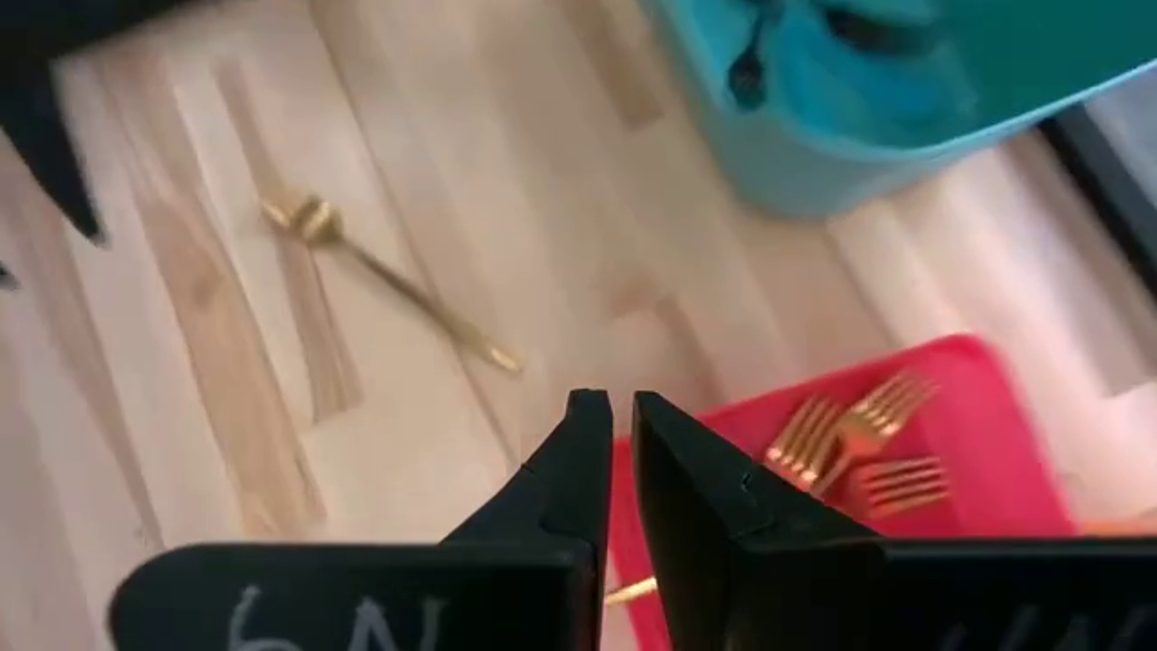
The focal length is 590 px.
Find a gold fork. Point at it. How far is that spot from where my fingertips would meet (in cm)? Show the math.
Where the fingertips would meet: pixel (632, 421), depth ~ 10.9 cm
Gold fork: pixel (798, 454), depth ~ 30.0 cm
Forward = object depth - fingertip depth = 30.0 - 10.9 = 19.1 cm
Right of the fingertips ~ 10.4 cm
Down from the fingertips ~ 5.0 cm
Distance = sqrt(forward**2 + right**2 + down**2) = sqrt(19.1**2 + 10.4**2 + 5.0**2) = 22.3 cm
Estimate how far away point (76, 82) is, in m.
0.365
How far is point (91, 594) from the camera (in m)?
0.310
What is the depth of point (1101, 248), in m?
0.320
